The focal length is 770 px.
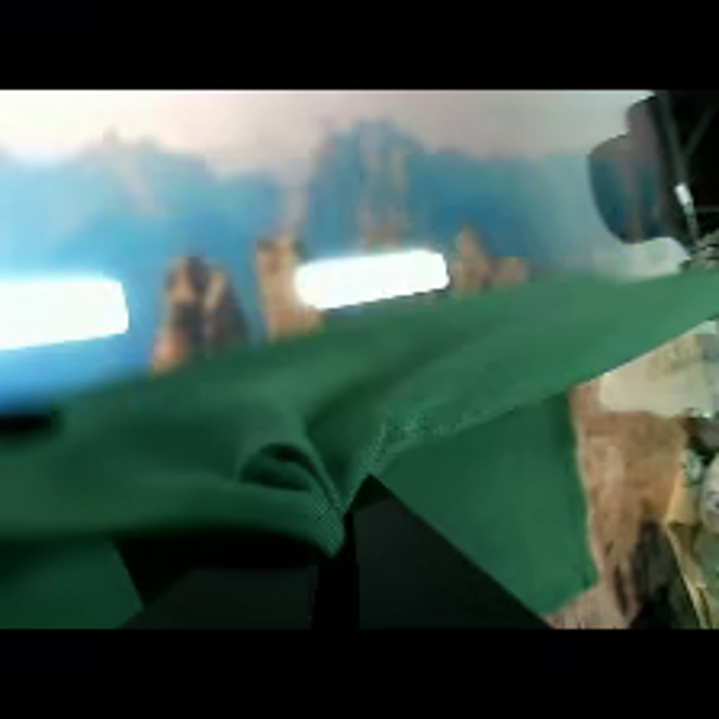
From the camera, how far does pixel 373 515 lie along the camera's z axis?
0.141m

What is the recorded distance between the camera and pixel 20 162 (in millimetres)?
352

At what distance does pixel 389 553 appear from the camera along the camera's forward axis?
12.7 centimetres

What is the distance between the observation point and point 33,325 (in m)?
0.346

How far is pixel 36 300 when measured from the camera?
349mm

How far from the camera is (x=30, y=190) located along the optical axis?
35.4 cm

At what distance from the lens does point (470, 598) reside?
10.9 cm

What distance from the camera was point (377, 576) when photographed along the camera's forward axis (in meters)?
0.128

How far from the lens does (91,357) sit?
363 millimetres
